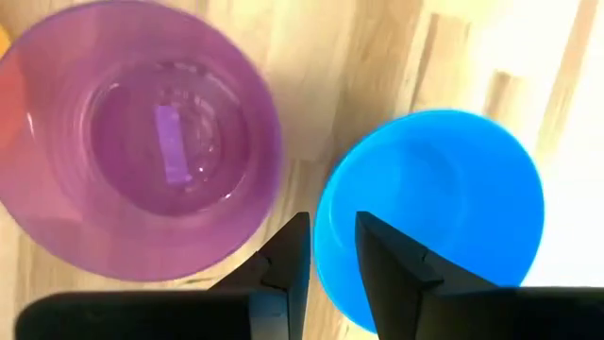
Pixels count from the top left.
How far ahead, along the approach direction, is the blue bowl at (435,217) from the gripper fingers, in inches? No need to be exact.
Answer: About 3 in.
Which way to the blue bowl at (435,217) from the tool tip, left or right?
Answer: Right.
